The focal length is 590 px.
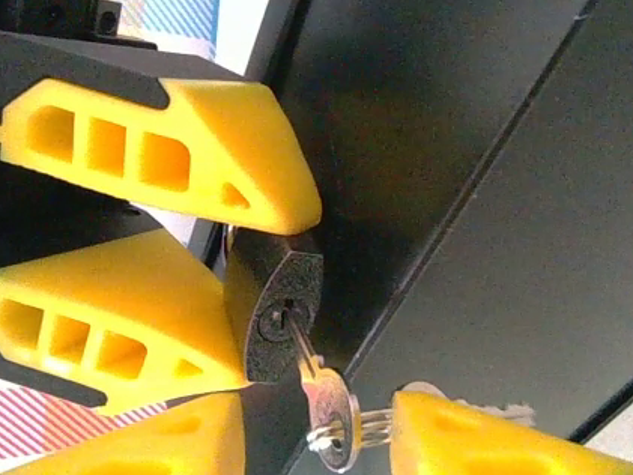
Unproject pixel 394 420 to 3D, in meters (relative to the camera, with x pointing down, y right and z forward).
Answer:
(0.027, 0.011, 0.088)

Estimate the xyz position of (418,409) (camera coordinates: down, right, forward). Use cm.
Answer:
(2.4, 1.4, 8.3)

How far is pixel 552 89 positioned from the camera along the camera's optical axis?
0.284 feet

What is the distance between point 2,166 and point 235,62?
531 mm

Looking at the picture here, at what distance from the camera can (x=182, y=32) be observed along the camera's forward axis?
72.4 cm

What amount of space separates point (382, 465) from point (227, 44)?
22.28 inches

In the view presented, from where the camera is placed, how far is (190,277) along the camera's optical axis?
0.507 feet

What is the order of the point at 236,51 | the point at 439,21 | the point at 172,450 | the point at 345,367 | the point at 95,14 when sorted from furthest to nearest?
the point at 236,51 > the point at 95,14 > the point at 345,367 > the point at 439,21 > the point at 172,450

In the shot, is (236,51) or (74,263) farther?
(236,51)

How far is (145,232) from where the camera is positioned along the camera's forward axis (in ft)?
0.565

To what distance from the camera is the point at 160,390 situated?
13.1cm

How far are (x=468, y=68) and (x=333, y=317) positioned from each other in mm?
60

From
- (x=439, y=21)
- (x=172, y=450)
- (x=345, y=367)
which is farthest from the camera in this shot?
(x=345, y=367)

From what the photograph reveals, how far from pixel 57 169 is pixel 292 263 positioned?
5.2 centimetres

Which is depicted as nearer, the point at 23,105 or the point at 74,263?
the point at 23,105

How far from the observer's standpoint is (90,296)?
132mm

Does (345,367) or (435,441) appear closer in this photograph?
(435,441)

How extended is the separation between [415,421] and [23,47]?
9.8 centimetres

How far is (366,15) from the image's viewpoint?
117mm

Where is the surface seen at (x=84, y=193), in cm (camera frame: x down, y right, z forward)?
(-1.3, -6.8, 17.0)

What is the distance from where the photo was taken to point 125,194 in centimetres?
11.8

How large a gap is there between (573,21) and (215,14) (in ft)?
2.393

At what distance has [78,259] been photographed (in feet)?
0.481
